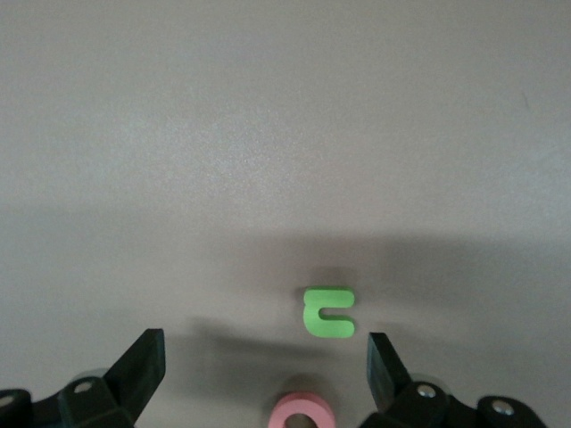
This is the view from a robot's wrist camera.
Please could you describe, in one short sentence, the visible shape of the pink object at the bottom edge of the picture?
The visible part is a rounded arch, like the top of a ring.

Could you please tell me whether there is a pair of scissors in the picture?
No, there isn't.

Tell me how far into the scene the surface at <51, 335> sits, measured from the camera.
about 0.184 m

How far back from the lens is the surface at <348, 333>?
about 0.165 m

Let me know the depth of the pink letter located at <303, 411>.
about 0.167 m

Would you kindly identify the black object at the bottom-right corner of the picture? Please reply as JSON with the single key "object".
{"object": "gripper finger"}

